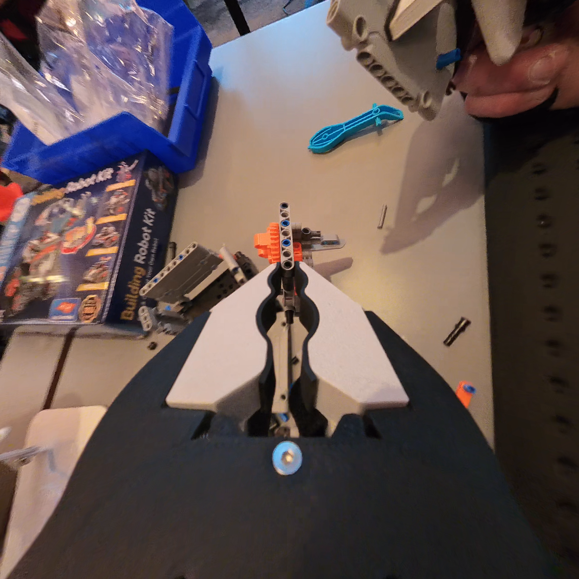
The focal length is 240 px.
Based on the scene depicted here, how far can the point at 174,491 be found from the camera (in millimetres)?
45

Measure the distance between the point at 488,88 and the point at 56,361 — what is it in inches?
22.35

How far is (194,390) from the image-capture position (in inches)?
2.61

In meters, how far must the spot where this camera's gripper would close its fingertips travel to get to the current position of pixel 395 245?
0.120

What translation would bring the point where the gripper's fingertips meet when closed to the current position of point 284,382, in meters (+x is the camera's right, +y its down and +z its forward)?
(-0.004, 0.097, 0.062)

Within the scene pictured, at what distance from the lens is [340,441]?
0.052 meters

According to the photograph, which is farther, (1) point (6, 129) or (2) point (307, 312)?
(1) point (6, 129)

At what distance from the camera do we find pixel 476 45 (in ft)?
0.498

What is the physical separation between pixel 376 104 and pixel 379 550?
1.119 ft

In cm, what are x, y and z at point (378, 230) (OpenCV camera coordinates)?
(8.4, -5.5, 22.8)

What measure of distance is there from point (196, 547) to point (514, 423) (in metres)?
0.195

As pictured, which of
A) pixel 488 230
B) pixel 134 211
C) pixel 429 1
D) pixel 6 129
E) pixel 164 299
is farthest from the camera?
pixel 6 129

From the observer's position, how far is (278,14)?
158.5 centimetres

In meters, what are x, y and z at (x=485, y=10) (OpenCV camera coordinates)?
(0.085, -0.122, 0.106)

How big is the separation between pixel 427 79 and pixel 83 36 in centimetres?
42.2

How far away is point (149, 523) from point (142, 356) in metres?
0.305

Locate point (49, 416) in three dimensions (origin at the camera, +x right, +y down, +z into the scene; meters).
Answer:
(-0.326, 0.172, 0.329)

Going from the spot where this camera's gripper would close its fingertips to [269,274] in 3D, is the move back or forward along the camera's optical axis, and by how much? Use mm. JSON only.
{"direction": "back", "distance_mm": 34}

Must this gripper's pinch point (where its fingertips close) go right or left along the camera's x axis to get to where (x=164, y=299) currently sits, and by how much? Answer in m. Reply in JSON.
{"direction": "left", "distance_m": 0.123}

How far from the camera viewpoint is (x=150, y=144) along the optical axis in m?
0.299

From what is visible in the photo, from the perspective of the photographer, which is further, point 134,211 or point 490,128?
point 134,211

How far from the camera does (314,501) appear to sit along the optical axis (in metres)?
0.043

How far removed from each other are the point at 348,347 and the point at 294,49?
43.5 centimetres

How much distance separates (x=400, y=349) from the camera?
7.8 cm

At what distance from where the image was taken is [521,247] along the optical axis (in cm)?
16.8

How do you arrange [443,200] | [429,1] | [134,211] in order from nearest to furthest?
[429,1], [443,200], [134,211]

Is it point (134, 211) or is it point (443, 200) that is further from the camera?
point (134, 211)
